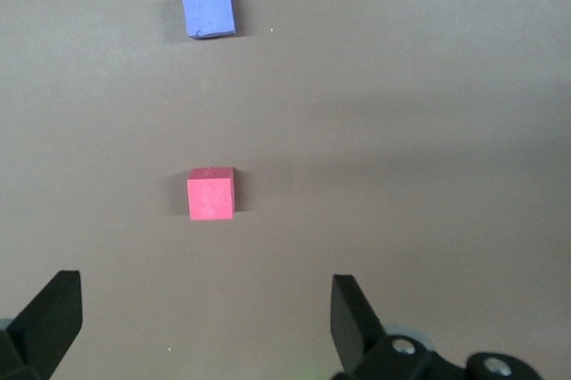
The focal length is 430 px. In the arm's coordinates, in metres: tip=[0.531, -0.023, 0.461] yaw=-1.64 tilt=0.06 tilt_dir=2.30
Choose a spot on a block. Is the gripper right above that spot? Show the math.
Block: pixel (209, 185)
Where the gripper would land: (241, 138)
Error right in the picture ≈ -0.042 m
Error up in the picture ≈ -0.058 m
Picture right, in the arm's axes = (cos(yaw), sin(yaw)) = (cos(-1.64), sin(-1.64)) = (-0.069, -0.998)
Picture up, in the arm's axes = (-sin(yaw), cos(yaw)) = (0.998, -0.069)
Move = error right · picture right + error up · picture up = -0.042 · (-0.069, -0.998) + (-0.058) · (0.998, -0.069) = (-0.055, 0.046) m
Target = tip + move = (0.531, -0.023) + (-0.055, 0.046) = (0.476, 0.023) m
Distance to move = √((-0.055)² + 0.046²) = 0.072 m
Lined up (within 0.02 m)? 0.072 ≥ 0.02, so no
